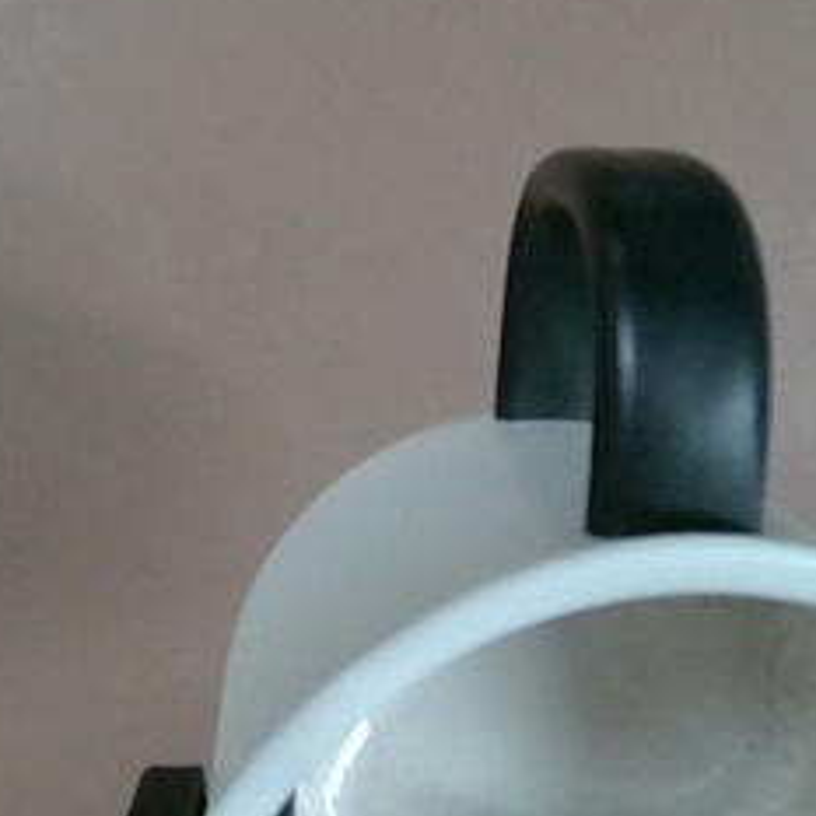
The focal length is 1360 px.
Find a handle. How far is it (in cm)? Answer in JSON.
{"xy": [639, 288], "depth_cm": 12.3}
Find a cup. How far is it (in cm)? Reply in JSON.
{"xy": [628, 733], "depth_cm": 19.2}
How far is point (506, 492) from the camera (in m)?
0.144
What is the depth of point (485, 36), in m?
0.379
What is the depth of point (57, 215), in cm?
37.7
